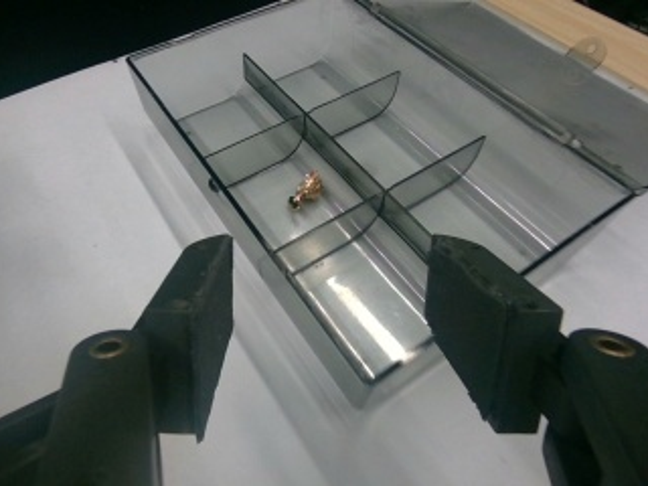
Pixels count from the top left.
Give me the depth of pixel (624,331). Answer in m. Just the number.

0.181

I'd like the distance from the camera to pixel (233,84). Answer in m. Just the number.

0.248

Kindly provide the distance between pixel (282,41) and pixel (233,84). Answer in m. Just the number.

0.039

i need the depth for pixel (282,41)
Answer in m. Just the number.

0.255

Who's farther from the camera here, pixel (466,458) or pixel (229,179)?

pixel (229,179)

